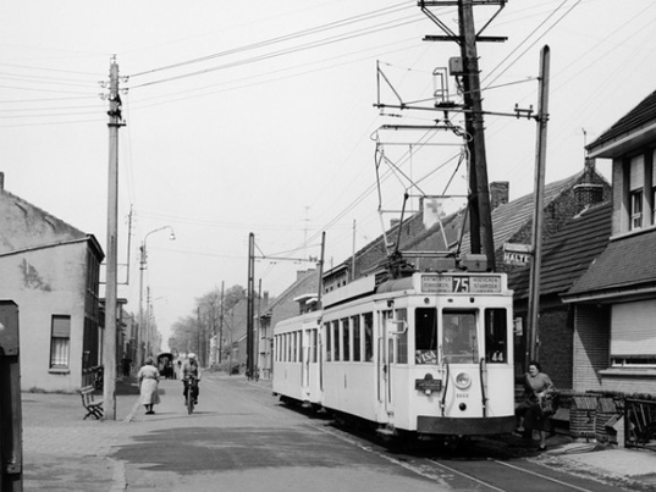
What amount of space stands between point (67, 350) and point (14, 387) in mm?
35741

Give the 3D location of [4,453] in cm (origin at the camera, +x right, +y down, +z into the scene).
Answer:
(-184, 118, 560)

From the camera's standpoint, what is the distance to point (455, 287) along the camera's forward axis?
16.9m

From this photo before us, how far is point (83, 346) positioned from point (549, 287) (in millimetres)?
22936

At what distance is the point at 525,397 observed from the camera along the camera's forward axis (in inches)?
754

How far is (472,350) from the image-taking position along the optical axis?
1682 cm

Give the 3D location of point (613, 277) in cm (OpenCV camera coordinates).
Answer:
(594, 66, 2044)

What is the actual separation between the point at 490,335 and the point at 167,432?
310 inches

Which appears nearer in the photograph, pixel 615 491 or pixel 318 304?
pixel 615 491

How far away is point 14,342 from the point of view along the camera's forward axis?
5.63m

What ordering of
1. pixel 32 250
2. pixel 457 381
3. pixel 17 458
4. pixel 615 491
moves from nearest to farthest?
1. pixel 17 458
2. pixel 615 491
3. pixel 457 381
4. pixel 32 250

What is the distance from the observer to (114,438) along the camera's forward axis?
19816 mm

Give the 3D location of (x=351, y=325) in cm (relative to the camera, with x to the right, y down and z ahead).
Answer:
(49, 166, 2064)

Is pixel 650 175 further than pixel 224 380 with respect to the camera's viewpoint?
No

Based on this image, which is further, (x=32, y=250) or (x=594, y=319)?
(x=32, y=250)

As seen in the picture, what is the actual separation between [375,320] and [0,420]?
42.6 feet

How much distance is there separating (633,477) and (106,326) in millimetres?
15189

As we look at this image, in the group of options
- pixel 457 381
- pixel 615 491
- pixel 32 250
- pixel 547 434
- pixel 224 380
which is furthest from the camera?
pixel 224 380

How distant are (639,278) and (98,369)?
32.5 metres

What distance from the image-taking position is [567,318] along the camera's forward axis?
23335mm

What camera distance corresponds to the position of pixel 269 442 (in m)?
18.6

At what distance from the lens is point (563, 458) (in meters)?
17.2

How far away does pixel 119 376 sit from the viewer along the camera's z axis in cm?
7238
